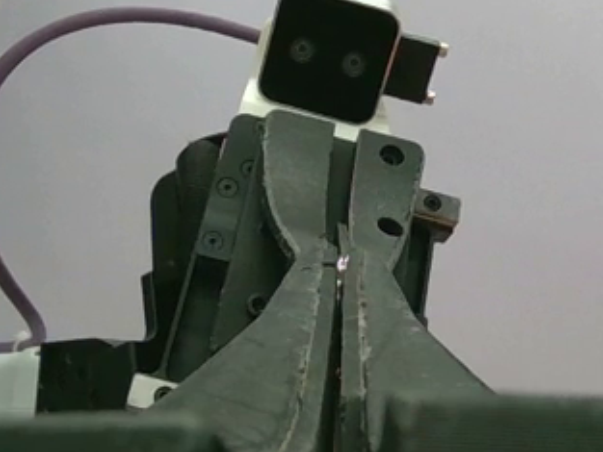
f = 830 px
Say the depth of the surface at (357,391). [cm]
8.6 cm.
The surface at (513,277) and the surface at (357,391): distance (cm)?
62.7 cm.
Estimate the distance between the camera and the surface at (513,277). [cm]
68.8 cm.
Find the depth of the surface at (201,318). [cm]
24.4 cm.
